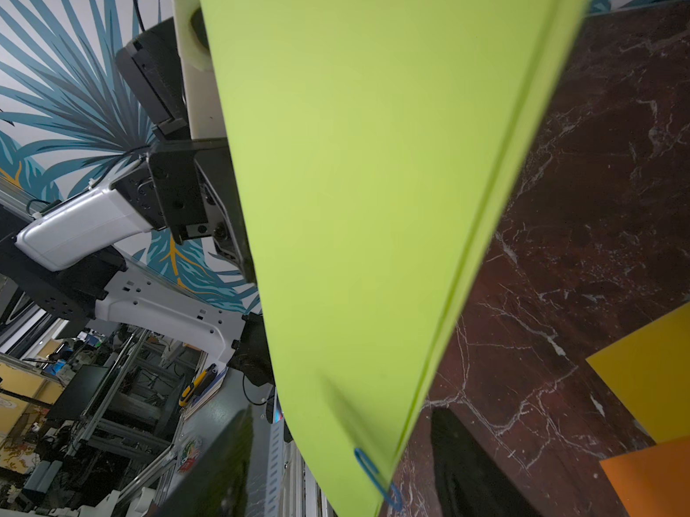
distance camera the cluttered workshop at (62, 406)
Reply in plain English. The depth of the cluttered workshop at (62, 406) is 176.9cm.
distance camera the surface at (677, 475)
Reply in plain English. The depth of the surface at (677, 475) is 19.9cm.
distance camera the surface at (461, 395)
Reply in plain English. The depth of the surface at (461, 395) is 32.8cm.
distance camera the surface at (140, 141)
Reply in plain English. The depth of the surface at (140, 141) is 60.3cm.
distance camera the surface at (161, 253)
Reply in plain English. The depth of the surface at (161, 253) is 73.5cm.
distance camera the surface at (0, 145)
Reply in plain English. The depth of the surface at (0, 145) is 57.3cm.
